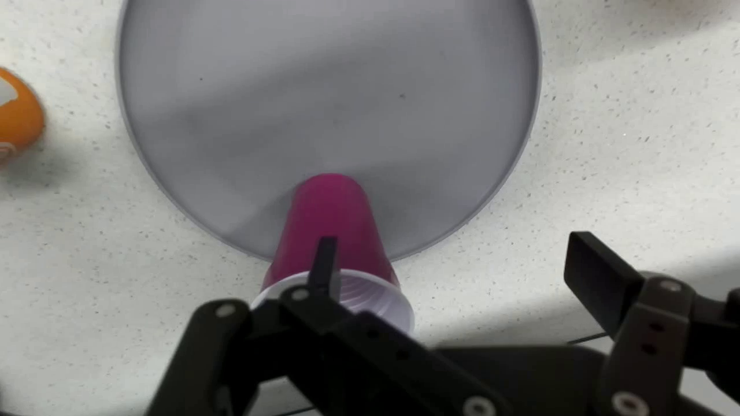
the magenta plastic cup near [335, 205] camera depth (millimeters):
270
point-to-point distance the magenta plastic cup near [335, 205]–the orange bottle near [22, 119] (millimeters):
189
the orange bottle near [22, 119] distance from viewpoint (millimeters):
248
